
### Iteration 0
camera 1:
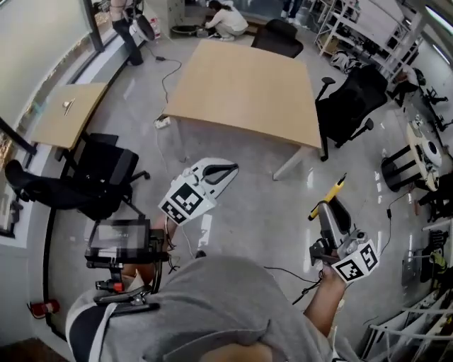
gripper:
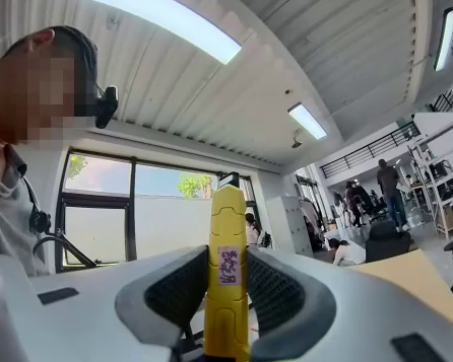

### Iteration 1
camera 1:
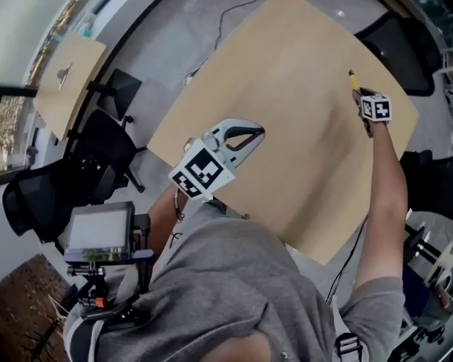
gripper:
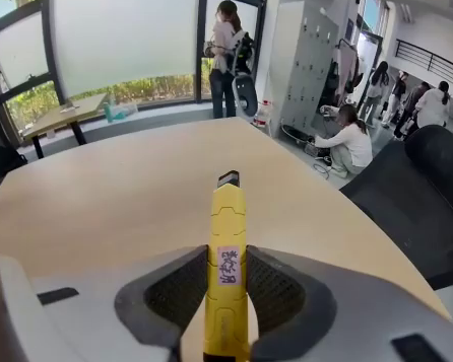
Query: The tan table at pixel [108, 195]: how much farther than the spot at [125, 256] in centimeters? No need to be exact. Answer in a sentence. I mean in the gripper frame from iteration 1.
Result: It's 7 centimeters deeper.
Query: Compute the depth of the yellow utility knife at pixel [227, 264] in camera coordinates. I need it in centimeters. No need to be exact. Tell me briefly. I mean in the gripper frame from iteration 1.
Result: Estimated at 10 centimeters.
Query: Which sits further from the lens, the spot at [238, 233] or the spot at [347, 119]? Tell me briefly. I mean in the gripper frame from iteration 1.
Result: The spot at [347, 119], by depth.
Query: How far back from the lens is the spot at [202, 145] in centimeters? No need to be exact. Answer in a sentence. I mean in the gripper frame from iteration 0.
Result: That's 270 centimeters.
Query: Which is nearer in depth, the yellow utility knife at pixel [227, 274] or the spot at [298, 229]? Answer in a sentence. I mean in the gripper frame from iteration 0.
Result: The yellow utility knife at pixel [227, 274] is nearer.
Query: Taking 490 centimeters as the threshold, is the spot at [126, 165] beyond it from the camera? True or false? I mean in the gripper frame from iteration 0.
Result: false
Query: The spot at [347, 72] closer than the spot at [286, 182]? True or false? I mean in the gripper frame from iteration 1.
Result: false
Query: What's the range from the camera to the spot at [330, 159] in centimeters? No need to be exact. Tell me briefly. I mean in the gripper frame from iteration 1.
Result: 187 centimeters from the camera.
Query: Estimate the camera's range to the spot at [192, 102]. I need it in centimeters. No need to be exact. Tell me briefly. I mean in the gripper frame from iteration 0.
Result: About 181 centimeters from the camera.
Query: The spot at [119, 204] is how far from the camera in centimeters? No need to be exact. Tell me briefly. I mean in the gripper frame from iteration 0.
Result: Looks like 187 centimeters.
